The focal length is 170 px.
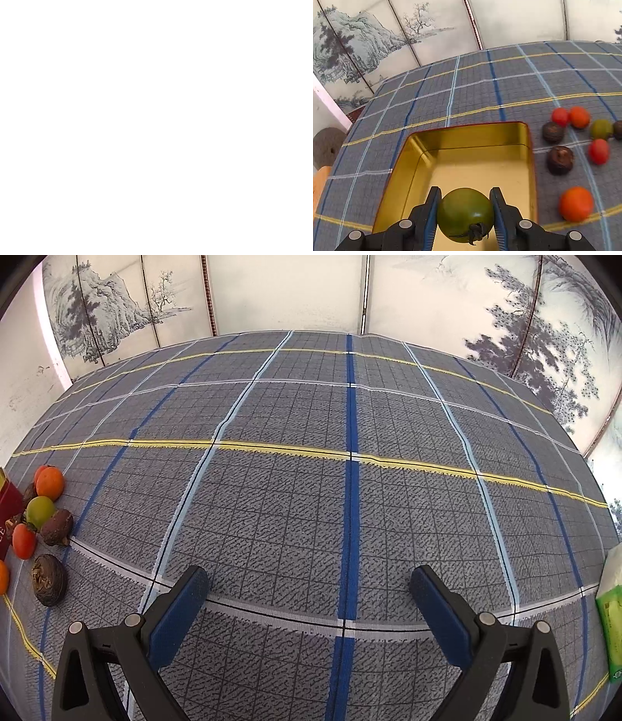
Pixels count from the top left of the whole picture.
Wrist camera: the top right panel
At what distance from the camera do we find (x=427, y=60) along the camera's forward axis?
3.513ft

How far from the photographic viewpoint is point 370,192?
25.3cm

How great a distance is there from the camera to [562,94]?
296 mm

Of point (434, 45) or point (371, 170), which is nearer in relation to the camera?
point (371, 170)

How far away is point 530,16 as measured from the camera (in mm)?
705

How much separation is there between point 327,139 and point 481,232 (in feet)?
5.49

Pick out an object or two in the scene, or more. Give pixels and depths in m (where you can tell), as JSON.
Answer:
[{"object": "green tomato", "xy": [465, 214], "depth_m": 0.082}, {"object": "painted folding screen", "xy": [435, 9], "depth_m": 0.767}, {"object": "orange stool", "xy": [314, 195]}, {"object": "orange fruit", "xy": [576, 204], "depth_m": 0.134}, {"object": "gold tin box", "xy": [471, 164], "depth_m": 0.239}, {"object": "smaller green fruit", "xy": [601, 129], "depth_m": 0.186}]

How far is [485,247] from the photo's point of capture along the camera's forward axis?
15.3 cm

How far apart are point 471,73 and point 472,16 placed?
0.50 m

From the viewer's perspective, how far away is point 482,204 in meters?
0.09

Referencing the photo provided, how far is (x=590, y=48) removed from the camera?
1.406 feet

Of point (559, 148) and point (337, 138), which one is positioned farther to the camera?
point (337, 138)

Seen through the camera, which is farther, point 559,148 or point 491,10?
point 491,10

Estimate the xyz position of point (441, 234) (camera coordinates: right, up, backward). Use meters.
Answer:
(-0.032, -0.132, -0.176)

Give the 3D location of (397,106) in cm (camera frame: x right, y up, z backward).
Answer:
(-19.2, 5.6, -44.1)

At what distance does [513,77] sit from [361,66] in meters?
1.23

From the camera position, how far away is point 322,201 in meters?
0.27

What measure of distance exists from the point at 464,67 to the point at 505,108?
0.24 meters
